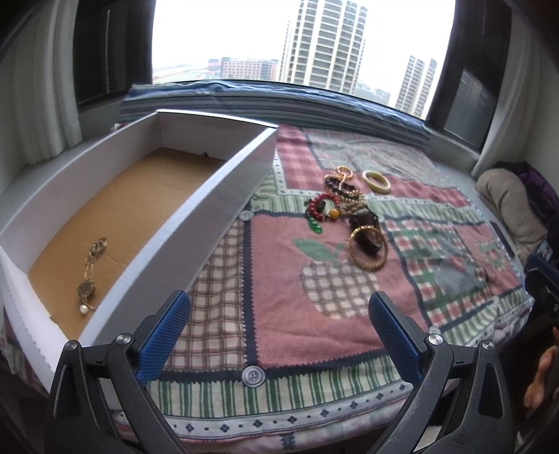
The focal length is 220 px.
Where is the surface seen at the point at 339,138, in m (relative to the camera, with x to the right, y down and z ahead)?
(0.185, -0.274, 0.618)

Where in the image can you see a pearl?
(84, 309)

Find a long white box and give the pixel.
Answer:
(217, 206)

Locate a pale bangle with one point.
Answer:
[376, 181]

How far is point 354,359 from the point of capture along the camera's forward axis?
190mm

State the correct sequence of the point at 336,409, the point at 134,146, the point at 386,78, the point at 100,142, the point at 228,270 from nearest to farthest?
the point at 336,409, the point at 228,270, the point at 100,142, the point at 134,146, the point at 386,78

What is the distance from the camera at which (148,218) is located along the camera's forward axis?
294mm

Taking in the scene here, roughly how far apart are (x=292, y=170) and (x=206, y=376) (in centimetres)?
39.7

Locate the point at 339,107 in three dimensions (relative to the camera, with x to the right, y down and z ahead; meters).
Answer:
(0.195, -0.394, 0.618)

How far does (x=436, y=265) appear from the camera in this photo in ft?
1.00

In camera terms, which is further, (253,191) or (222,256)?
(253,191)

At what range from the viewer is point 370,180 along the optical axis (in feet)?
1.54

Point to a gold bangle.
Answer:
(368, 248)

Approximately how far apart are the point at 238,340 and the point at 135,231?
0.716ft

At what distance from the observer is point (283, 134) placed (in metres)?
0.56

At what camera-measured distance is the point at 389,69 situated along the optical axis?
63.4 centimetres

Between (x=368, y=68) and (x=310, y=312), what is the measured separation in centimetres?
89.3

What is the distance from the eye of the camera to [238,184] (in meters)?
0.28

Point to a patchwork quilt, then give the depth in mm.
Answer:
[280, 308], 230 mm

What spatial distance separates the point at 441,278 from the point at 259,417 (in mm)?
337

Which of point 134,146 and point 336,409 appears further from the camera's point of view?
point 134,146

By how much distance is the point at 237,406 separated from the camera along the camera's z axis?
144 mm
